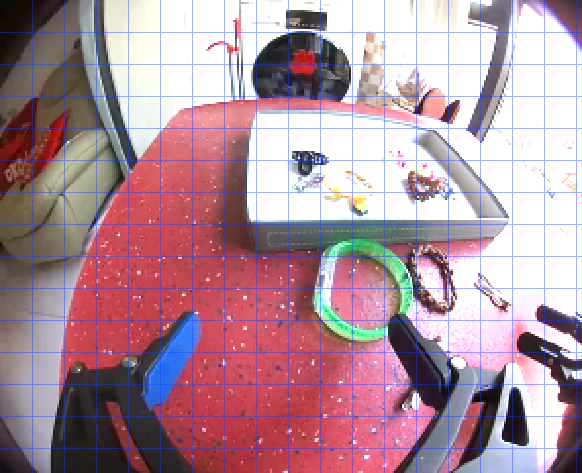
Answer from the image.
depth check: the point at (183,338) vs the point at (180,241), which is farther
the point at (180,241)
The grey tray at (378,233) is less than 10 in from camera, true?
yes
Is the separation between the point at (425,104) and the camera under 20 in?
no
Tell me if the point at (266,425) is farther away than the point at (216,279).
no
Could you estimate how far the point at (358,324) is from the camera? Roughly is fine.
6 in
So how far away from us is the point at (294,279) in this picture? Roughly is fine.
6 in
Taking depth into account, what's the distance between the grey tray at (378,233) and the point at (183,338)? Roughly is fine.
6 in
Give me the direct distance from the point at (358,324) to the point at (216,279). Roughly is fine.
4 in
